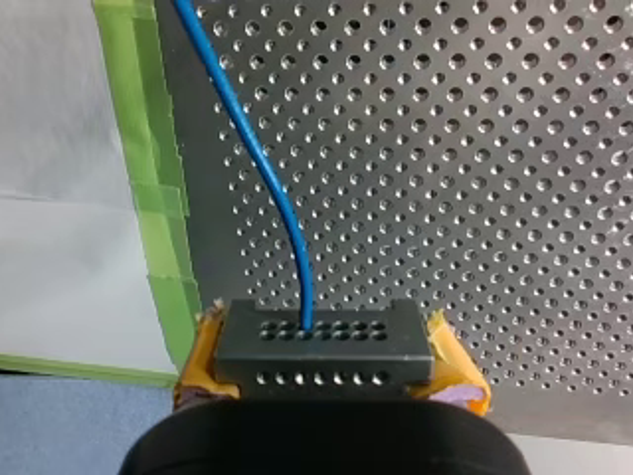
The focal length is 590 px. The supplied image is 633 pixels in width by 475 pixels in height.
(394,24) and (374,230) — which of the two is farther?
(374,230)

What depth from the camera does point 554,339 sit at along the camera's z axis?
0.459m

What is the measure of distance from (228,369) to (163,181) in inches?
13.69

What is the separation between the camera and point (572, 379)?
1.575 feet

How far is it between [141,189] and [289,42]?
16.4 cm

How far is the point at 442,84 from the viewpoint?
14.14 inches

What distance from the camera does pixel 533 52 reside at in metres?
0.340

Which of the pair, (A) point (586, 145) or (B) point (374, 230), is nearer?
(A) point (586, 145)

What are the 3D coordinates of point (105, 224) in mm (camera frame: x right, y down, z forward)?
(-169, -10, 478)

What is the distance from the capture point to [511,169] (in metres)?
0.383

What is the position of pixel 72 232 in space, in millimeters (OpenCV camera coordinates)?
(-201, -4, 491)

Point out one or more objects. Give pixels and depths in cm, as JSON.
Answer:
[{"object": "dark grey rectangular plastic connector", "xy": [325, 337], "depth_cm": 11.8}, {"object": "silver perforated metal table", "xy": [531, 149], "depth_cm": 37.3}]

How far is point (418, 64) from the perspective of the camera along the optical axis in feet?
1.174

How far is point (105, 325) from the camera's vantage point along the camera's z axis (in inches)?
21.80

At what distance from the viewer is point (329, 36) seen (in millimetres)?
355

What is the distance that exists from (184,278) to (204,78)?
0.178 metres

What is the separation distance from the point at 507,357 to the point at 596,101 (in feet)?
0.716

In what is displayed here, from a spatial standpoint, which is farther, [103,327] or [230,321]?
[103,327]
